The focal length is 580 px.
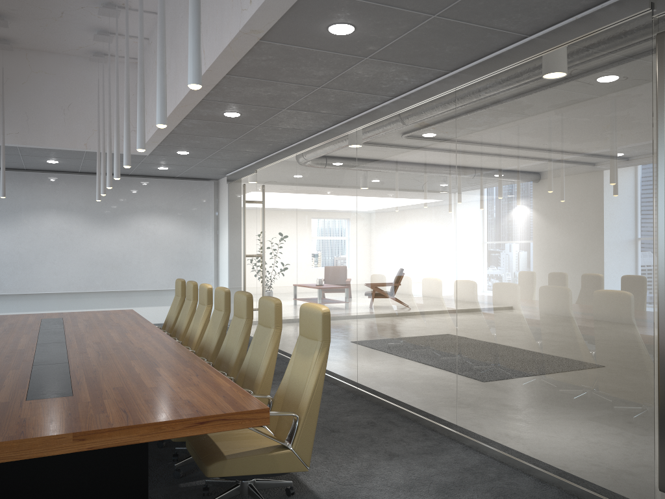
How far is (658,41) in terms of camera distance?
3.44 meters

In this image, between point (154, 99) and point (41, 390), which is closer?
point (41, 390)

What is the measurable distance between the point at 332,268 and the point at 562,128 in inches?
163

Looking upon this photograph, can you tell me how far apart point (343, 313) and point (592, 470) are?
157 inches

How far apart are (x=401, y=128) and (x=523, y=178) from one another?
1.99m

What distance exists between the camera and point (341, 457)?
5.03 m

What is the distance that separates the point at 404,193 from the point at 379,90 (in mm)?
1121

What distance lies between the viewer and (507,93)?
486cm

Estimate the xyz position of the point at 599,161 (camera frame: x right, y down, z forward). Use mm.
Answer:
(1871, -618, 4041)

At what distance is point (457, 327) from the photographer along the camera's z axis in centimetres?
546

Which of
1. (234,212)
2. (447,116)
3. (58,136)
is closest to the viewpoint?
(447,116)

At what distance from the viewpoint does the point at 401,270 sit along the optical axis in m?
6.35

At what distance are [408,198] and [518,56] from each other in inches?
77.2

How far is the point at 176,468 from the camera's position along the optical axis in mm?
4586

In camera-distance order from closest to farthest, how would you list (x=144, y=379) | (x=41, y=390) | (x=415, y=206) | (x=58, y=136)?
1. (x=41, y=390)
2. (x=144, y=379)
3. (x=415, y=206)
4. (x=58, y=136)

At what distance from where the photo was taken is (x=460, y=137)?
5425 mm

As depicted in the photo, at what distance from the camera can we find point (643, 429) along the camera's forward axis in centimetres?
374

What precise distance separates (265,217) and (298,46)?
584 cm

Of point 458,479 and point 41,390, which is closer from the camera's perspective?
point 41,390

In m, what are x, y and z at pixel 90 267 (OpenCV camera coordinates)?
(-5.12, 0.38, 12.20)

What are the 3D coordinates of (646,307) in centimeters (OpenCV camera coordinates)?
(203, 38, 372)

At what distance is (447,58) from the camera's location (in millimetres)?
5093
